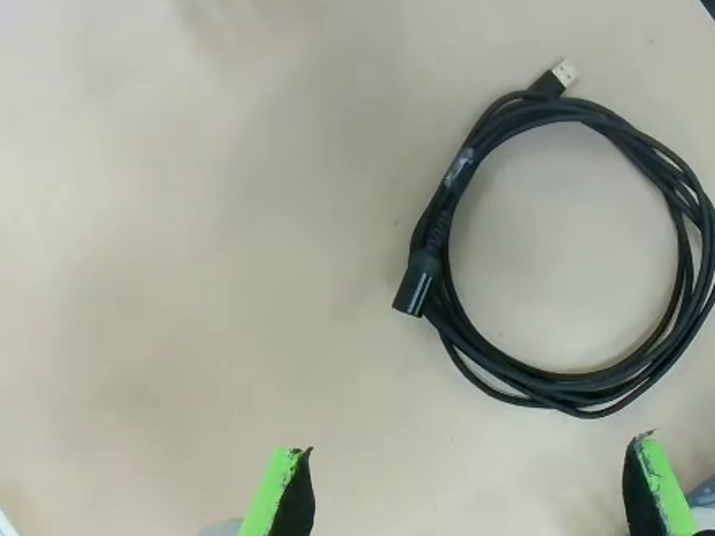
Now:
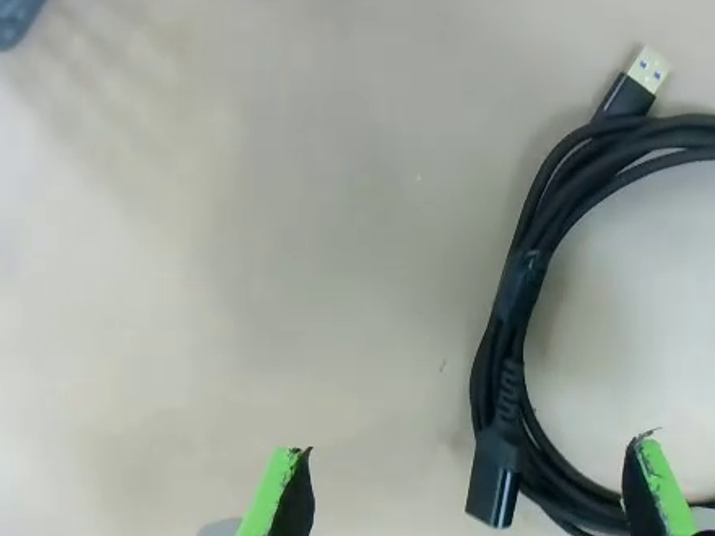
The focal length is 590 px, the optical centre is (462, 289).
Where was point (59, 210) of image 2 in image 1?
[168, 63]
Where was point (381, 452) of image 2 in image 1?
[339, 274]
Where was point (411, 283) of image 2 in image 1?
[393, 161]
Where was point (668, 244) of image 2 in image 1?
[556, 175]
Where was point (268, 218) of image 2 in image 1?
[316, 102]
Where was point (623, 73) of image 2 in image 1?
[549, 70]
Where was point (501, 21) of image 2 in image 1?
[486, 27]
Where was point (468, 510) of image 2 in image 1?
[393, 305]
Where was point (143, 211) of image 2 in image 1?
[232, 78]
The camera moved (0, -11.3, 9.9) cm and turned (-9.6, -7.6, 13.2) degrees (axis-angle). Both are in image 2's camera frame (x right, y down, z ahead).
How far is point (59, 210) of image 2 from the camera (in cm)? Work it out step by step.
Same point in image 1: (168, 63)
Lens distortion: too large to triangulate
Depth by eye: about 20.2 cm
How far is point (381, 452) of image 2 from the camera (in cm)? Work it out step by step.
Same point in image 1: (339, 274)
Lens distortion: small
Corrected for the turn = (339, 274) rotated by (9.6, 7.6, -13.2) degrees = (406, 195)
Parallax in y = 195 - 452 = -257 px
Pixels from centre = 195 - 289 = -94 px
Depth = (focal length * move down - pixels from centre * move ahead) / parallax = (590 * (-11.3) - (-94) * 9.9) / (-257) = (-6667 - (-930.6)) / (-257) = -5736.4 / (-257) = 22.3 cm
